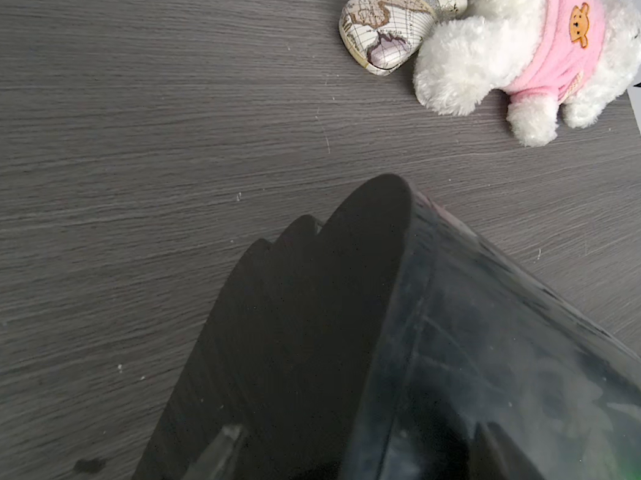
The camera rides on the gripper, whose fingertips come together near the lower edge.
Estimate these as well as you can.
Prompt: Using the camera on my hand, how far up or down is the white plush toy from where I point? No need to be exact.
Response: Up by 0.05 m

Prompt: Robot self-check: advance 0.6 m in gripper direction; still short of the white plush toy? True or false?
Response: False

Prompt: Should the hand be moved left or right to match up with the white plush toy?
Response: Right

